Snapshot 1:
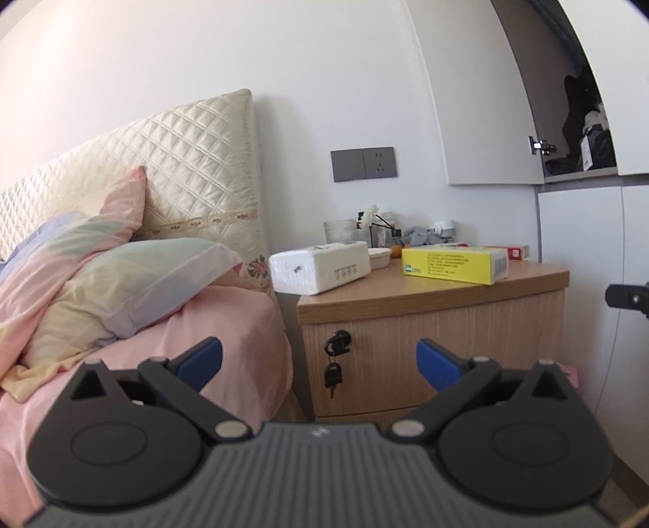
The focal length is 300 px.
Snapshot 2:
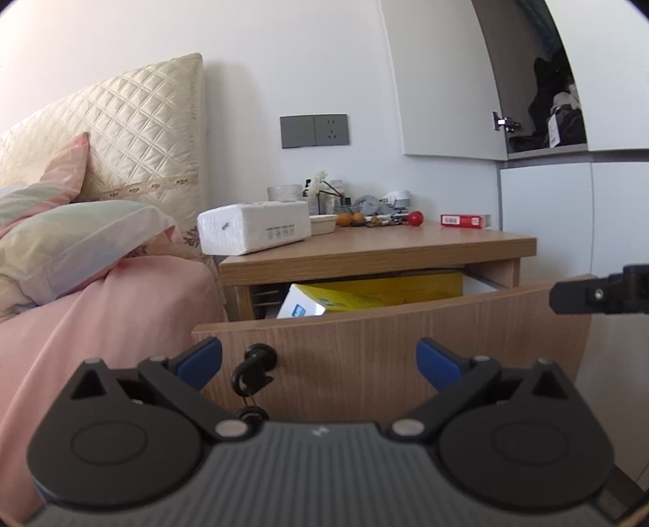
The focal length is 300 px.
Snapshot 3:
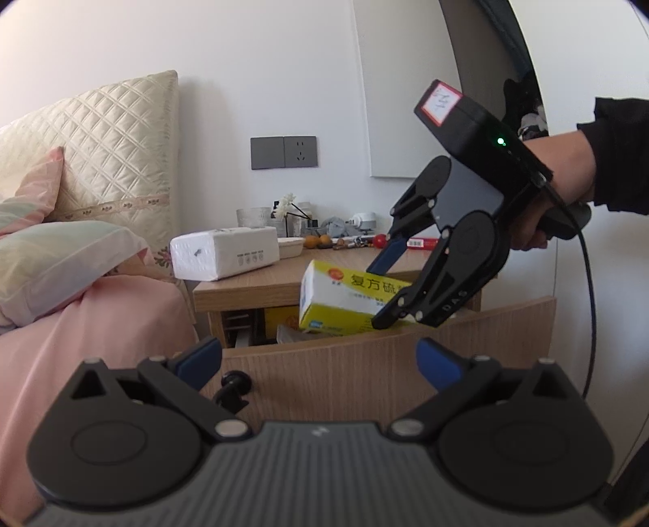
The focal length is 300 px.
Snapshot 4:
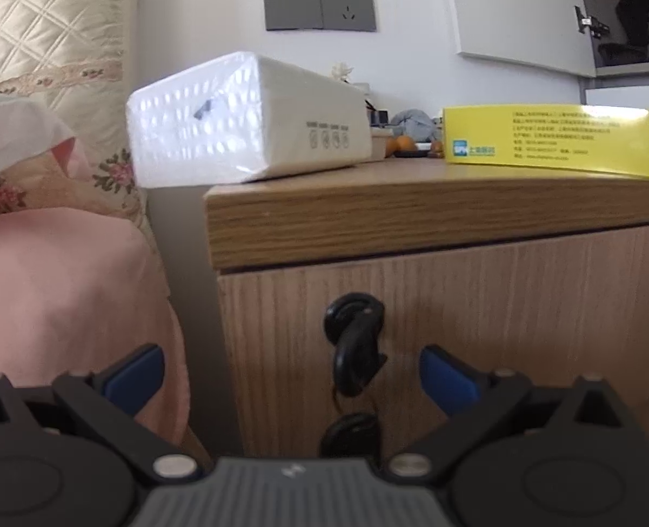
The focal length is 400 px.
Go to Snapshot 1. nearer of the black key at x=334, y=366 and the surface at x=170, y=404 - The surface at x=170, y=404.
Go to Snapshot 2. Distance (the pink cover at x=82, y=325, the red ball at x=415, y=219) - 53.9 cm.
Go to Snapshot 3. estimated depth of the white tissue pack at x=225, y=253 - 34.4 cm.
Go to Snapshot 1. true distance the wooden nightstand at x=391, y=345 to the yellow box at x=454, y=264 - 13.5 cm.
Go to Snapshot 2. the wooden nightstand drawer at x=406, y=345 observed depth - 20.8 cm.
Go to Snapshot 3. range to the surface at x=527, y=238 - 18.5 cm.
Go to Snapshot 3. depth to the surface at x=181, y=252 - 35.4 cm.
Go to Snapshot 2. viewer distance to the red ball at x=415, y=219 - 54.3 cm.
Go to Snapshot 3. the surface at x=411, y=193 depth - 25.9 cm.
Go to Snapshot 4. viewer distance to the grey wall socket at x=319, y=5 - 50.8 cm.
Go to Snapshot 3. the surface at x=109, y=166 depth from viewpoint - 50.1 cm.
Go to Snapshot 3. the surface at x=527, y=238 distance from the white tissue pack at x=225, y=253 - 31.1 cm.
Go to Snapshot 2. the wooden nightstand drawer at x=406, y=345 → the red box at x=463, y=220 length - 35.5 cm.
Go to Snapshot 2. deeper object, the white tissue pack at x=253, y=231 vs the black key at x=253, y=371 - The white tissue pack.
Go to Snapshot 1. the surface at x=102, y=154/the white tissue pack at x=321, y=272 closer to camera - The white tissue pack at x=321, y=272.
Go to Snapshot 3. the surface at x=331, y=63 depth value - 70.2 cm.
